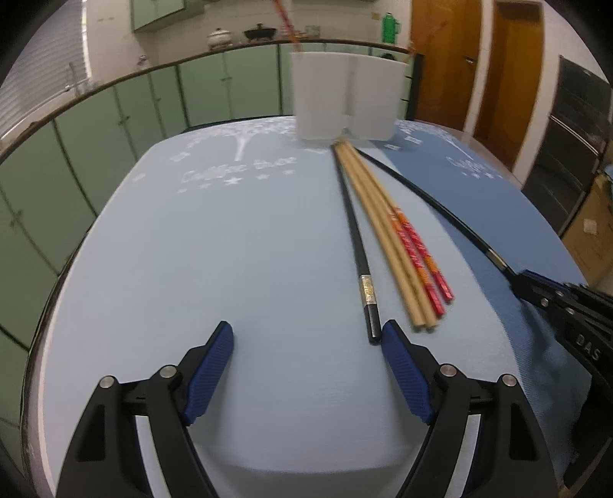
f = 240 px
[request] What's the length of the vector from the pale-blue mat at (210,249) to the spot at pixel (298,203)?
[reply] 8.0 centimeters.
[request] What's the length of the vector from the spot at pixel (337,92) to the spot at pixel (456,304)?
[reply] 26.4 centimeters.
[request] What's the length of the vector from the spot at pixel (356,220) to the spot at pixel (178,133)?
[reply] 224.0 centimeters.
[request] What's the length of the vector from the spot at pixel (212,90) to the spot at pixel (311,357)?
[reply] 228.3 centimeters.
